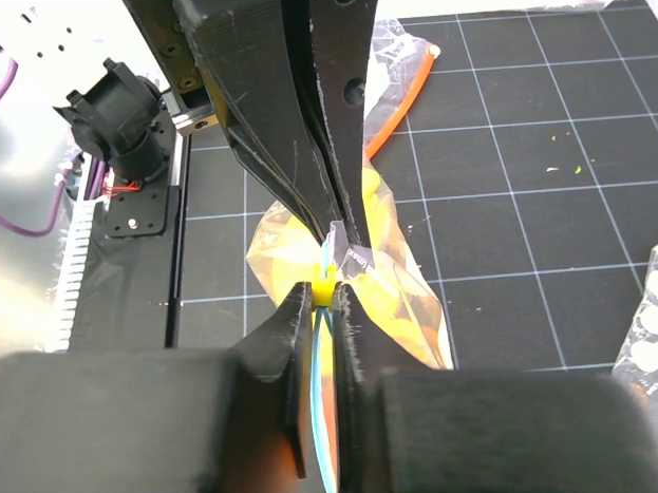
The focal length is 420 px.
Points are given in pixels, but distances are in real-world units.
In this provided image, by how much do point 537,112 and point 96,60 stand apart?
0.523m

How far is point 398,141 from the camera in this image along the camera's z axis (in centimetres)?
53.4

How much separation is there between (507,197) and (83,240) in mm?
508

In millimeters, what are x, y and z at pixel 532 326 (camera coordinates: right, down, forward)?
(214, 84, 432)

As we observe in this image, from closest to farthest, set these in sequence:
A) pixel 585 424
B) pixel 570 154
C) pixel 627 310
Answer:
pixel 585 424 < pixel 627 310 < pixel 570 154

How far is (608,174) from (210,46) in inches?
21.86

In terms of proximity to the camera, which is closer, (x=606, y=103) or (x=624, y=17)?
(x=606, y=103)

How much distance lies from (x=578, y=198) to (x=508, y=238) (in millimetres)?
106

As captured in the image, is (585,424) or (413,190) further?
(413,190)

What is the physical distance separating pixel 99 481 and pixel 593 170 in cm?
60.1

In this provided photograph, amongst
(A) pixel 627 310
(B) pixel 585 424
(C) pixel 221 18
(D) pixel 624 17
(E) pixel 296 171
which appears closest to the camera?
(B) pixel 585 424

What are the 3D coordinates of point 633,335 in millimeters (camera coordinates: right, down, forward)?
(309, 90, 415)

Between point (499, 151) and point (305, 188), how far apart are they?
0.452 m

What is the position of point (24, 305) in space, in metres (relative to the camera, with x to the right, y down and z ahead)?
(-0.339, 0.066, 0.457)

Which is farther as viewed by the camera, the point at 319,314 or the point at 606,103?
the point at 606,103

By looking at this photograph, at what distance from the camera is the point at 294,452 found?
7.3 cm

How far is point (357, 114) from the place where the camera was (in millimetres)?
136

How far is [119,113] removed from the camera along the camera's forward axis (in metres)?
0.405

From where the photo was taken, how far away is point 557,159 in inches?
20.33

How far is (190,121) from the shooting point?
169 mm

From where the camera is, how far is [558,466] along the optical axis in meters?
0.030

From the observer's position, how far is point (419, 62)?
56.5 cm

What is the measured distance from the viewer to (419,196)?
500mm
